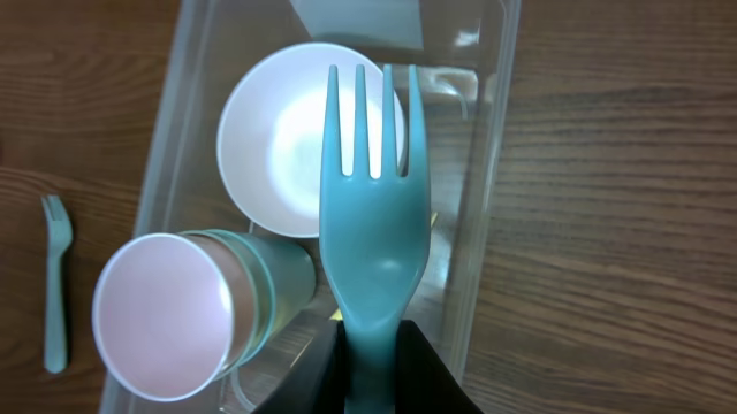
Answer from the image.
So which is further, the spot at pixel x=71, y=280 or the spot at pixel x=351, y=378? Return JSON. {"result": "spot at pixel x=71, y=280"}
